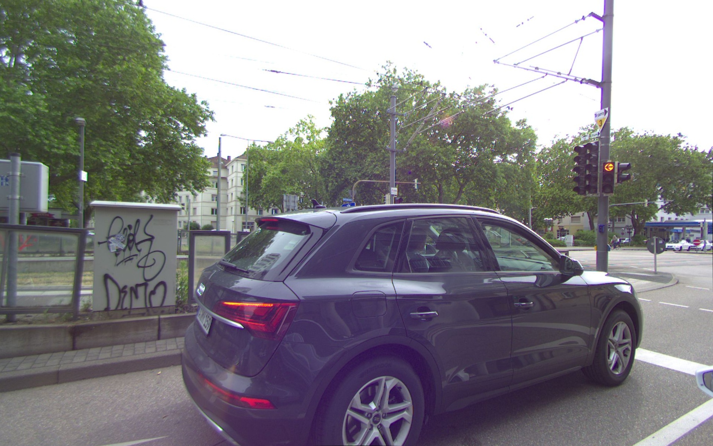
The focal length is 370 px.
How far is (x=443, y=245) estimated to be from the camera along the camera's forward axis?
291 centimetres

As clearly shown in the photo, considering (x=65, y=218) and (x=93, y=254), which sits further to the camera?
(x=65, y=218)

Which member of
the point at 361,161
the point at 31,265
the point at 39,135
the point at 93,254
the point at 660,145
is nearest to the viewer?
the point at 93,254

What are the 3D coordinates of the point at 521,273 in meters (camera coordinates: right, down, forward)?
(1.32, 0.38, 2.98)

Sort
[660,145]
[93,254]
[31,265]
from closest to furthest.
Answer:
[93,254] < [31,265] < [660,145]

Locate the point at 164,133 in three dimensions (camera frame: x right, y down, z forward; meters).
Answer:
(-15.95, -7.22, 29.98)

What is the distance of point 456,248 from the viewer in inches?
110

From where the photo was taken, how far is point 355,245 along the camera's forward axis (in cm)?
226

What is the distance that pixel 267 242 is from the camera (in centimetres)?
310

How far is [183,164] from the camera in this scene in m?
33.1

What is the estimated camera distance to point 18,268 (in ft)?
33.1

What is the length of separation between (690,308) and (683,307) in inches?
4.4

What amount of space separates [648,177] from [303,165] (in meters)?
58.4

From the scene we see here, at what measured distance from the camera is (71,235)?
3825 millimetres

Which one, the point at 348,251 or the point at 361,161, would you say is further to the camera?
the point at 361,161

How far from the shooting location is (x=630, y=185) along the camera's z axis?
5975cm

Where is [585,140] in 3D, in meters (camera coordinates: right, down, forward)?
(6.09, -2.21, 9.87)

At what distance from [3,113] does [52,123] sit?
9.21ft

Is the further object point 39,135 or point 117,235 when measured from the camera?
point 39,135

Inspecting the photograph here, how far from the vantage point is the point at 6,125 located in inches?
794

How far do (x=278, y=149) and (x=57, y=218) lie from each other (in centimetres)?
3312

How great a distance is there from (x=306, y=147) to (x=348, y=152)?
26.3 ft

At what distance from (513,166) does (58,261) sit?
3933 centimetres
